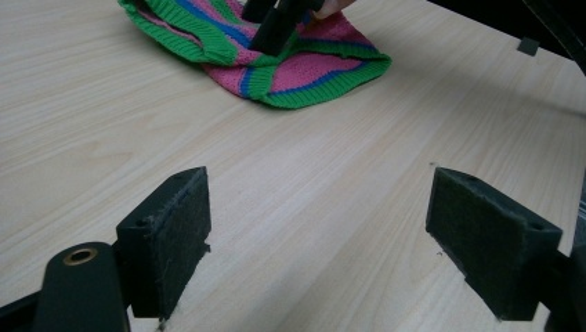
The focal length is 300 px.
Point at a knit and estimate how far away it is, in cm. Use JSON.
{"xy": [331, 60], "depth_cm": 27.7}
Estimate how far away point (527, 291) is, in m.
0.066
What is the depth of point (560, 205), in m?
0.205
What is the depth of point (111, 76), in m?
0.225
